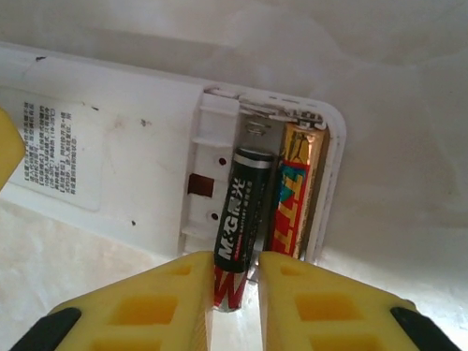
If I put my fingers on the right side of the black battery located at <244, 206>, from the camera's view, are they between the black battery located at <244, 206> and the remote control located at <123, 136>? no
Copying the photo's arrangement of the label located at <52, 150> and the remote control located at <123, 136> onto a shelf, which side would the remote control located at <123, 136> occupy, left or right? right
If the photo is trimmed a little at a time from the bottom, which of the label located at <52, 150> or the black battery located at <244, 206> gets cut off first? the black battery
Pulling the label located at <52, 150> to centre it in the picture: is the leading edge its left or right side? right
